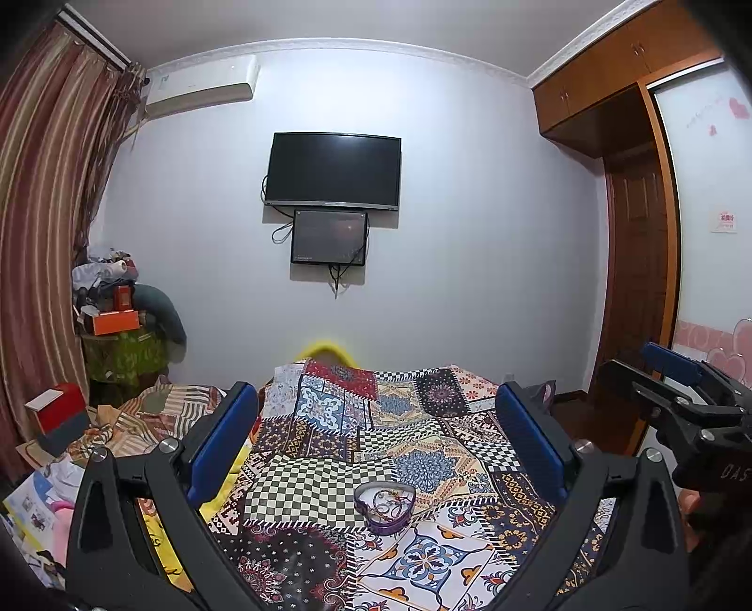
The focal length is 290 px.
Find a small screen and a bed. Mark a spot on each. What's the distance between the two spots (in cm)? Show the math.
Small screen: at (329, 237), depth ≈ 147.6 cm
Bed: at (423, 465), depth ≈ 49.3 cm
Difference in the image plane ≈ 74.0 cm
Depth difference = 147.6 − 49.3 = 98.3 cm
Straight-line distance = √(difference in the image plane² + depth difference²) = √(74.0² + 98.3²) = 123.0 cm
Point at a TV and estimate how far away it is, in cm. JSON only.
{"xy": [332, 171], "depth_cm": 143.0}
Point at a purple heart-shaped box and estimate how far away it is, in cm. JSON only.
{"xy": [386, 506], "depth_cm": 37.6}
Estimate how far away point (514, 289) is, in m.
1.719
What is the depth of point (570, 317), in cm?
181.5
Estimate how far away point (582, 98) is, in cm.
107.6
